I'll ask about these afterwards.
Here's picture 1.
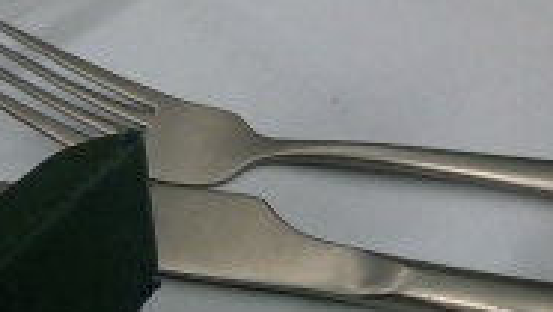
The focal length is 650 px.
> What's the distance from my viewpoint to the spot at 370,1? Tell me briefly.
About 18.9cm.
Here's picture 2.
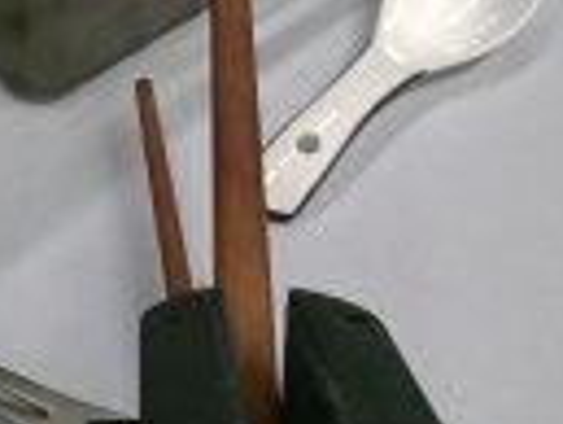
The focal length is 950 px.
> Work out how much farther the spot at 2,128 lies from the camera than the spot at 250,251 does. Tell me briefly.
Around 12.4cm, I think.
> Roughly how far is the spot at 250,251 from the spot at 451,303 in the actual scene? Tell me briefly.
Best guess: 12.3cm.
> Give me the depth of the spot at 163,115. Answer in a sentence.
The depth is 25.7cm.
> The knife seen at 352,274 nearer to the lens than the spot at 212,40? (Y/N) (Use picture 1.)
Y
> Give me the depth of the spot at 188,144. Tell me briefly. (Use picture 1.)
Approximately 15.7cm.
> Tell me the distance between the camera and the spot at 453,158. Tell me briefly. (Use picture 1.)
Somewhere near 15.2cm.
